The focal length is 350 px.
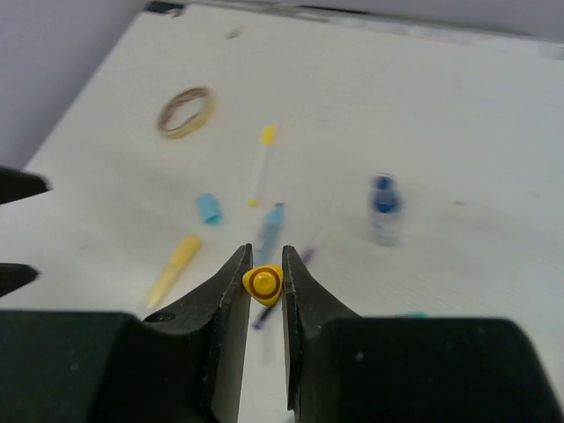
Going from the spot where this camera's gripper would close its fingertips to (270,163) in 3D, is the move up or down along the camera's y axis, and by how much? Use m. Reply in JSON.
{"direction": "up", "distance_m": 0.091}

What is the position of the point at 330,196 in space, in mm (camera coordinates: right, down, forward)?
(61, -25, 437)

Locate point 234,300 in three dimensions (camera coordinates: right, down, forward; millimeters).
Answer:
(-13, 22, 91)

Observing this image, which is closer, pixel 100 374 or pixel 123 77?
pixel 100 374

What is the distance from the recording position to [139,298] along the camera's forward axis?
1.554 ft

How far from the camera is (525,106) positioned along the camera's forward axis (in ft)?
1.312

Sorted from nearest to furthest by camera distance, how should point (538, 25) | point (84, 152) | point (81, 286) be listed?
point (538, 25), point (81, 286), point (84, 152)

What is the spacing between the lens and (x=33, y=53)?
60.7cm

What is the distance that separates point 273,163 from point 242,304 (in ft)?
1.269

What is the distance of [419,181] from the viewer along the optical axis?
0.408m

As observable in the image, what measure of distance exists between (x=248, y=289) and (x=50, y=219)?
2.012 ft

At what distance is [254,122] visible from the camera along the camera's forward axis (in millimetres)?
522

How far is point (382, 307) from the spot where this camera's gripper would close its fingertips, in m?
0.261

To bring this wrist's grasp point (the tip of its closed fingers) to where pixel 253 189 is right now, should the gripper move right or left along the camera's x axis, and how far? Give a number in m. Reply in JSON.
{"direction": "left", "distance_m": 0.034}

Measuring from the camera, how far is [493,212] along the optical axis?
36.9 centimetres

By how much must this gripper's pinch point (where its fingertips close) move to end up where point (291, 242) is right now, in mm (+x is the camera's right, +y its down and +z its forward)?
(17, 16, 281)

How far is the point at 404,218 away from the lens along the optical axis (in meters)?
0.397

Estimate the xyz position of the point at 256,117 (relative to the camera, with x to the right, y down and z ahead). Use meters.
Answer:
(-0.040, -0.150, 0.525)

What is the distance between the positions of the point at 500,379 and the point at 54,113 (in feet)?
2.708

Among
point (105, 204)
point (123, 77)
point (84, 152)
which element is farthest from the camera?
point (123, 77)

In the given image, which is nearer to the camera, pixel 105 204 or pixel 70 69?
pixel 105 204

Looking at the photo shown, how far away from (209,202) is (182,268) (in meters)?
0.100

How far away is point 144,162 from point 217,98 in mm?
159

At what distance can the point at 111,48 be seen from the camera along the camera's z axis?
708 millimetres

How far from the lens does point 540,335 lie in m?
0.318

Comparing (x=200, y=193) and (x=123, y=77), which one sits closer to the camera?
(x=200, y=193)

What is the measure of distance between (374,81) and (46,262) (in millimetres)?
583
